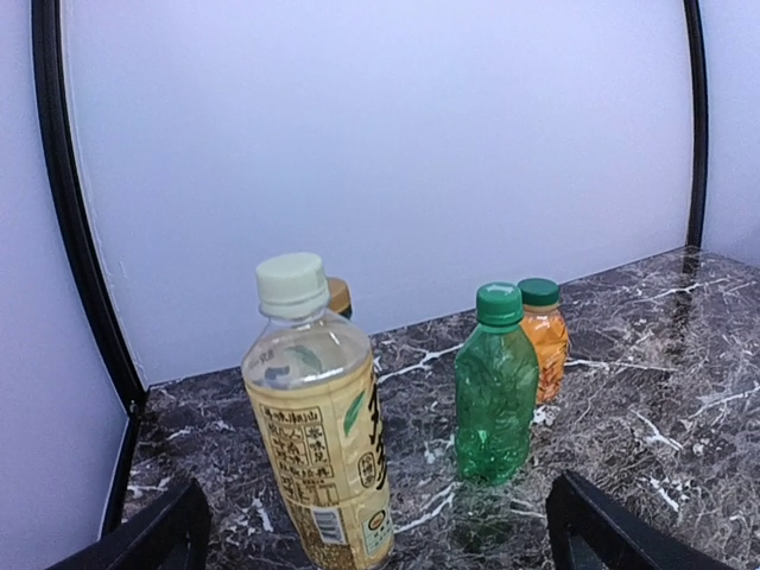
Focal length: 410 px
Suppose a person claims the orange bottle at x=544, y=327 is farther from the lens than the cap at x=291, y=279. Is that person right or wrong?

right

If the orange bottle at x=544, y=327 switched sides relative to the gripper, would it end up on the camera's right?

no

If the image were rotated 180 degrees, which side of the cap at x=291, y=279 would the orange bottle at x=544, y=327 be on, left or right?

left

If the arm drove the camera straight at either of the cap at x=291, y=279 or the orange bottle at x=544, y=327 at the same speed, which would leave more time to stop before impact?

the orange bottle

